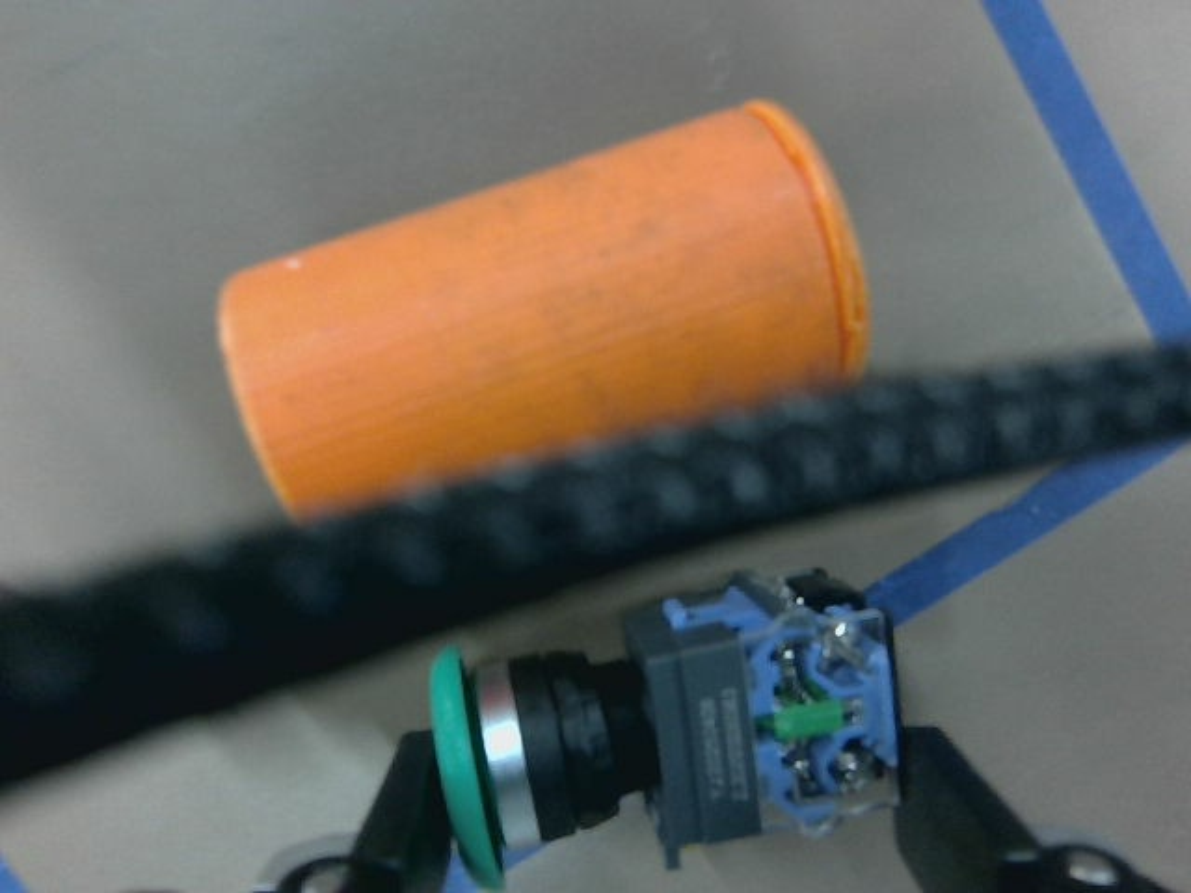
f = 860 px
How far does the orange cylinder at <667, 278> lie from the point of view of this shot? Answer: 10.9 cm.
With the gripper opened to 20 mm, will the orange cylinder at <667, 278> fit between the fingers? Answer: No.
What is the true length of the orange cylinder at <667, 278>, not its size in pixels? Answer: 8.0 cm.
